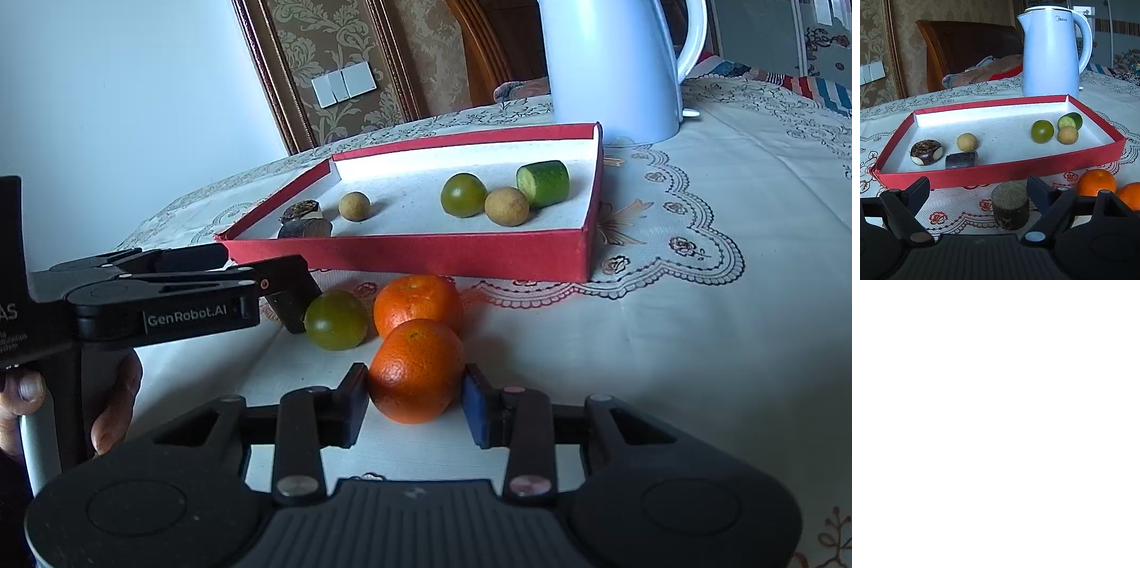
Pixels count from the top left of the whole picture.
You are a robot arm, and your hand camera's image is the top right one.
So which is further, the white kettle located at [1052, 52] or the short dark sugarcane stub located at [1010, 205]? the white kettle
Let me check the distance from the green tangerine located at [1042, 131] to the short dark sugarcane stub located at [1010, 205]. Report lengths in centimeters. 14.8 cm
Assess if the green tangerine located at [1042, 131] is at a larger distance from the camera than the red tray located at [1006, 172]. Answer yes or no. yes
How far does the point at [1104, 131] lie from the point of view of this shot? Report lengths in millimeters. 274 mm
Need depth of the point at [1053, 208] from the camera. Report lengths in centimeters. 8.6 cm
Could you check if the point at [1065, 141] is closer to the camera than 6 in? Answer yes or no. no
